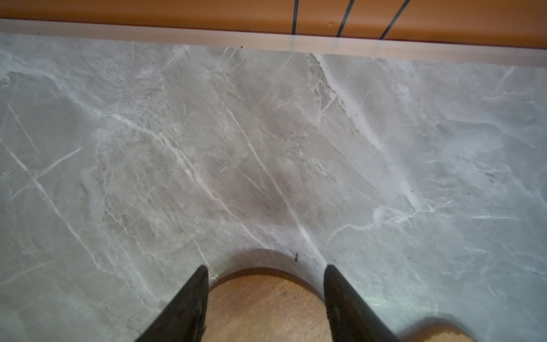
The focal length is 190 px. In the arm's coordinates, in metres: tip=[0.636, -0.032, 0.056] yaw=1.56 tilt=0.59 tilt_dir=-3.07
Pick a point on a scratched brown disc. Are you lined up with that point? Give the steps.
Scratched brown disc: at (263, 305)
Going straight down, the gripper lands at: (268, 254)
Error right in the image ≈ -0.003 m
Error up in the image ≈ -0.026 m
Image right, in the arm's axes = (cos(yaw), sin(yaw)) = (cos(1.56), sin(1.56)) = (0.011, 1.000)
Image up, in the arm's axes = (-sin(yaw), cos(yaw)) = (-1.000, 0.011)
Move = error right × image right + error up × image up = -0.003 × (0.011, 1.000) + (-0.026) × (-1.000, 0.011) = (0.026, -0.003) m
Goal = tip + move = (0.636, -0.032) + (0.026, -0.003) = (0.662, -0.035) m
Length of the move = √(0.026² + (-0.003)²) = 0.026 m
Lined up (within 0.02 m)? 0.026 ≥ 0.02, so no
